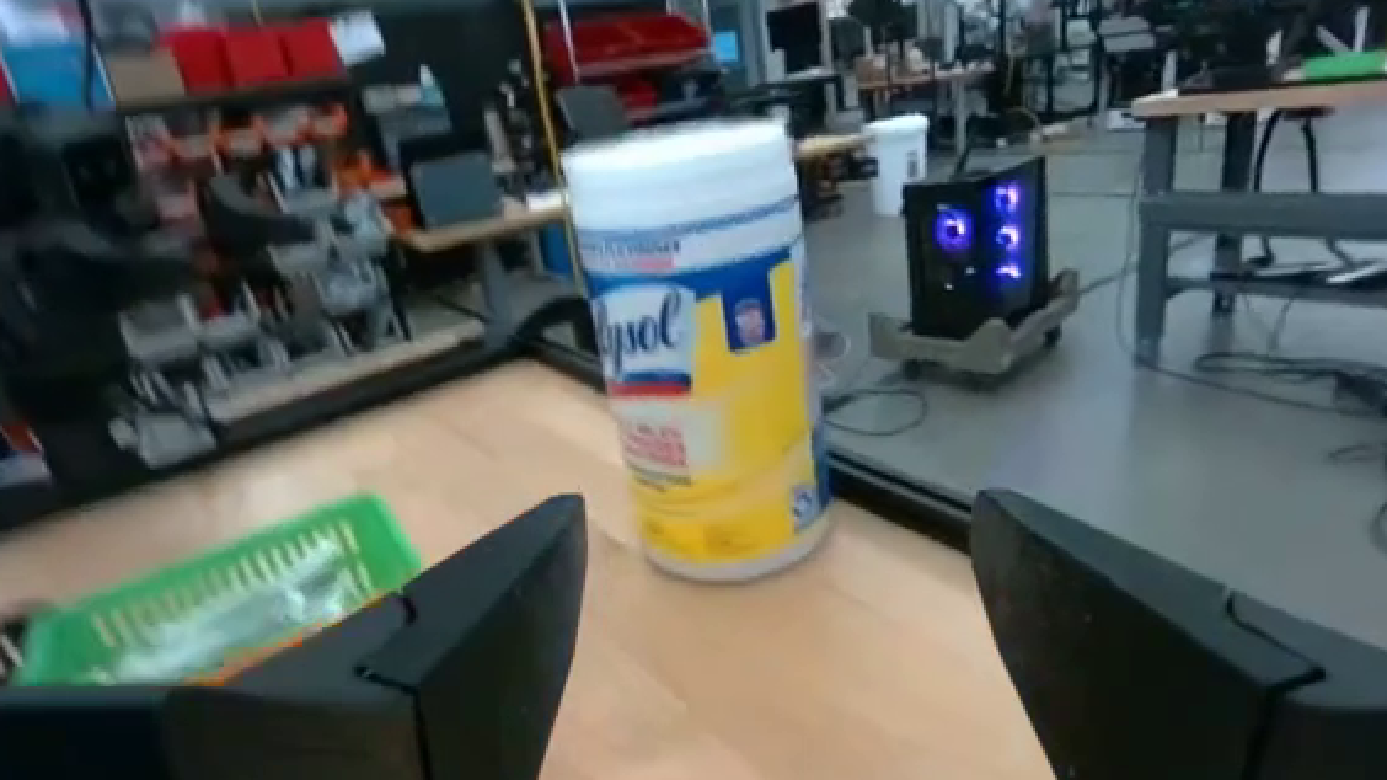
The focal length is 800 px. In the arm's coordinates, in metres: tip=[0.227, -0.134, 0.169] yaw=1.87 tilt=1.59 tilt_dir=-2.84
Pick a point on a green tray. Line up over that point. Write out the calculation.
Green tray: pixel (97, 628)
Going straight down, the gripper lands: below the image
Error right in the image ≈ -0.318 m
Error up in the image ≈ 0.213 m
Image right, in the arm's axes = (cos(yaw), sin(yaw)) = (cos(1.87), sin(1.87)) = (-0.295, 0.956)
Image up, in the arm's axes = (-sin(yaw), cos(yaw)) = (-0.956, -0.295)
Move = error right * image right + error up * image up = -0.318 * (-0.295, 0.956) + 0.213 * (-0.956, -0.295) = (-0.110, -0.367) m
New position = tip + move = (0.227, -0.134) + (-0.110, -0.367) = (0.117, -0.501) m
Length of the move = sqrt((-0.110)^2 + (-0.367)^2) = 0.383 m
Already lined up (within 0.02 m)? 0.383 >= 0.02, so no
